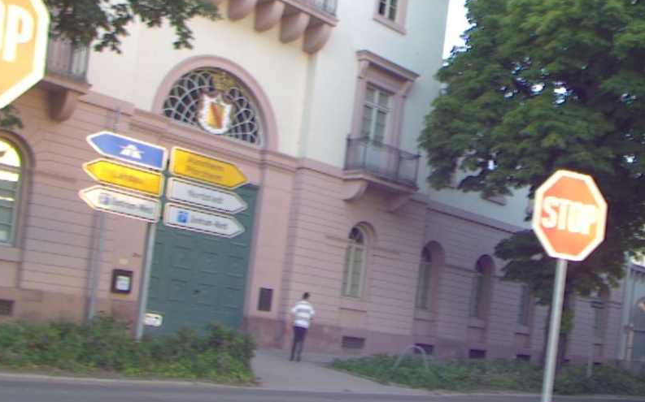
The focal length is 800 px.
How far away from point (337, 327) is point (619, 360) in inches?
742

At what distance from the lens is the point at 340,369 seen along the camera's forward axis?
809 inches

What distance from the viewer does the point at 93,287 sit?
19756 millimetres

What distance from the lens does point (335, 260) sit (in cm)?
2485

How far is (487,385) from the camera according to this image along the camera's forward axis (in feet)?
69.7

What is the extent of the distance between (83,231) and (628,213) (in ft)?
49.0

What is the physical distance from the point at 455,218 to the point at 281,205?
811 centimetres

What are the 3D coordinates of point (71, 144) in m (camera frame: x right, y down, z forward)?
(-5.75, -1.18, 19.65)

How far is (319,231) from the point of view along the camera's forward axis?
80.1 ft

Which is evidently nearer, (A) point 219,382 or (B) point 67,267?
(A) point 219,382

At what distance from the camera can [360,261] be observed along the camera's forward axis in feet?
85.6

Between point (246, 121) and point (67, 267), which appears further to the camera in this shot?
point (246, 121)

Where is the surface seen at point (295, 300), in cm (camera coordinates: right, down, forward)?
(-78, 284, 2377)

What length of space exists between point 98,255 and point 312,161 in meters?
7.13

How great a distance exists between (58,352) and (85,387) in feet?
6.78

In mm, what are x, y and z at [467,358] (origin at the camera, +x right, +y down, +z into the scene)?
(4538, 4709, 24435)

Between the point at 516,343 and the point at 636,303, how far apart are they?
10.5 m

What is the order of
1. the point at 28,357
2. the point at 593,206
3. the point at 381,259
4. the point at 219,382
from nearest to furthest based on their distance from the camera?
the point at 593,206 → the point at 28,357 → the point at 219,382 → the point at 381,259

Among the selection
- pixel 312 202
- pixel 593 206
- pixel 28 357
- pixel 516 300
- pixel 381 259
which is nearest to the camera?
pixel 593 206

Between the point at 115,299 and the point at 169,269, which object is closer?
the point at 115,299

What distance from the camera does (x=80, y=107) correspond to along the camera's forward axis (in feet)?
65.3

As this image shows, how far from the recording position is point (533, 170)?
20.4 m

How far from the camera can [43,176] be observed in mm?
19183
